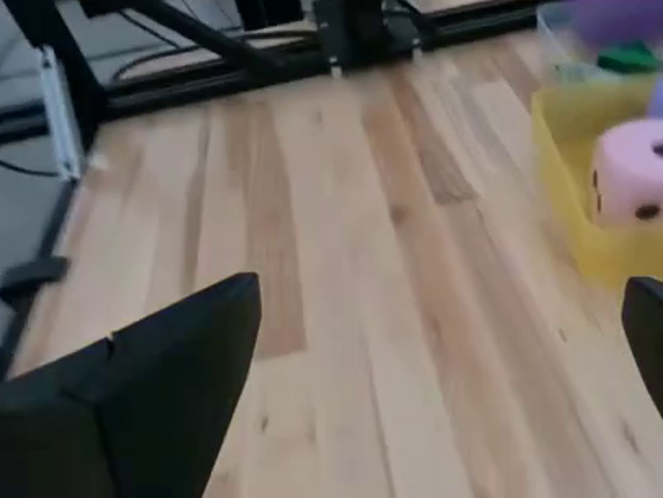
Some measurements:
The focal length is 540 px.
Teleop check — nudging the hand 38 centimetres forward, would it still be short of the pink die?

No.

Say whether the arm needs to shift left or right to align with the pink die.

Right, I think.

